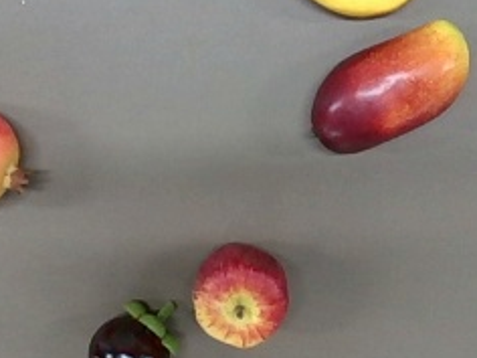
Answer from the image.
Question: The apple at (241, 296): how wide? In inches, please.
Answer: I'd say 2.7in.

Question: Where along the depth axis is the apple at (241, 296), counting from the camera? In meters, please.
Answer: Maybe 0.546m.

